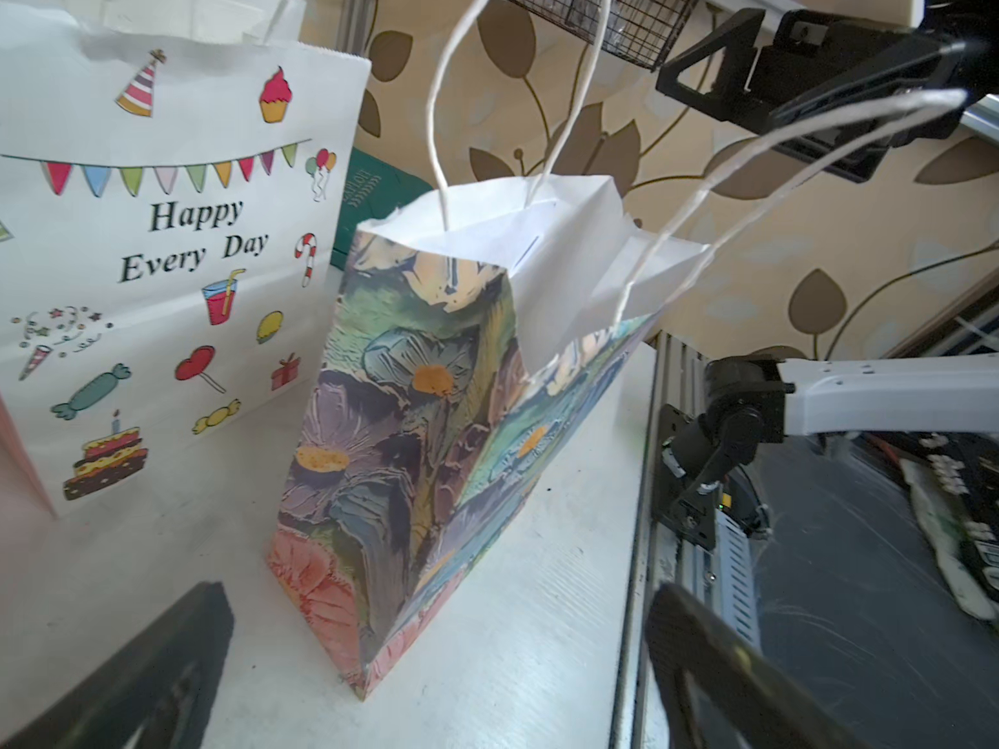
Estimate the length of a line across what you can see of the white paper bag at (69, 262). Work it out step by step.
Physical span ≈ 22.8 cm
Edges: (34, 479), (108, 30)
Span in the image = sqrt((108 - 34)^2 + (479 - 30)^2) = 455 px
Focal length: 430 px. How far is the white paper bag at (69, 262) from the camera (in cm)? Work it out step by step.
Depth = focal length * physical span / span in the image = 430 * 22.8 / 455 = 21.5 cm
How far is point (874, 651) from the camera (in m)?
0.445
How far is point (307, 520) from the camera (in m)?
0.240
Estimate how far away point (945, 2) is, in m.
0.280
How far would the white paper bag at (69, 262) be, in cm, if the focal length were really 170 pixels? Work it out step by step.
Depth = focal length * physical span / span in the image = 170 * 22.8 / 455 = 8.5 cm
